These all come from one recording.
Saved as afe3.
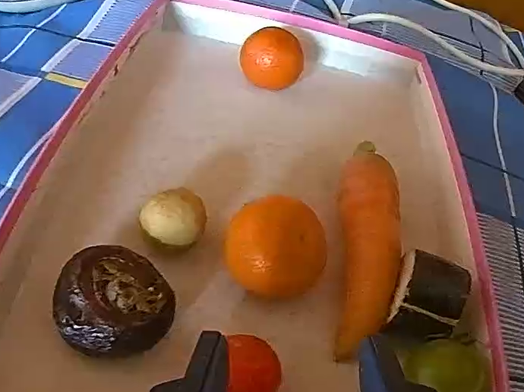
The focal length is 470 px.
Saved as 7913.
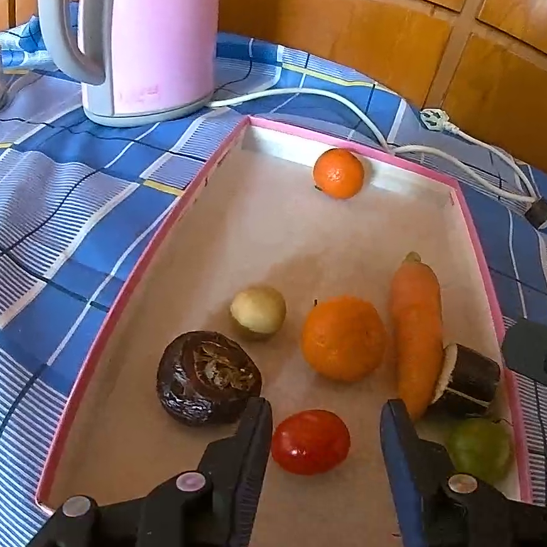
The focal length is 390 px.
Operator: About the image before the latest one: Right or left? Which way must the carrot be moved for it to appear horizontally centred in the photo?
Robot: Left.
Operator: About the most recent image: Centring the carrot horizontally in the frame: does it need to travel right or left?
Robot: Left.
